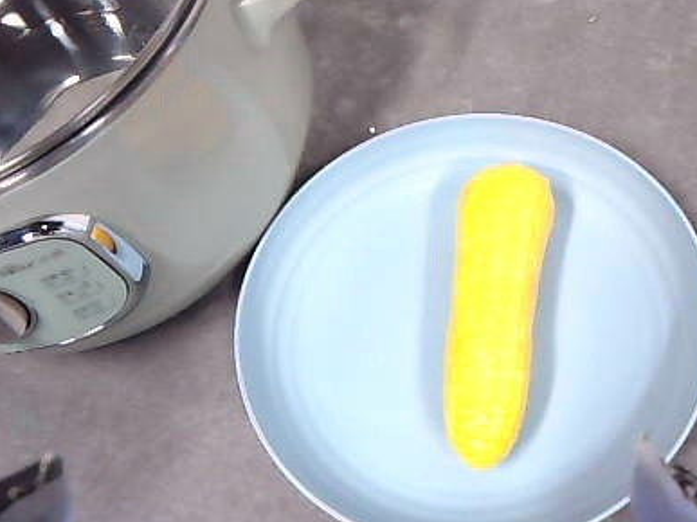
In terms of distance from the camera, does point 514,139 exceed the corn at 499,312?
1. No
2. Yes
Answer:
2. Yes
What's the camera depth reading for point 505,256?
1. 0.33 meters
2. 0.66 meters
Answer:
1. 0.33 meters
Give the 3D distance separating point 386,393 and the plate at 343,344.
1. 0.06 meters
2. 0.17 meters
3. 0.10 meters
4. 0.03 meters
Answer:
4. 0.03 meters
Tell me the distance from the camera to the plate at 343,344.
1. 0.14 meters
2. 0.37 meters
3. 0.22 meters
4. 0.08 meters
Answer:
2. 0.37 meters
From the camera, how far is point 326,236?
1. 1.25 meters
2. 0.70 meters
3. 2.23 meters
4. 0.39 meters
Answer:
4. 0.39 meters
What's the depth of point 283,342 in this frame?
1. 0.37 meters
2. 0.18 meters
Answer:
1. 0.37 meters
How far does point 438,407 lie from the point of view of this shot?
1. 0.24 meters
2. 0.34 meters
Answer:
2. 0.34 meters
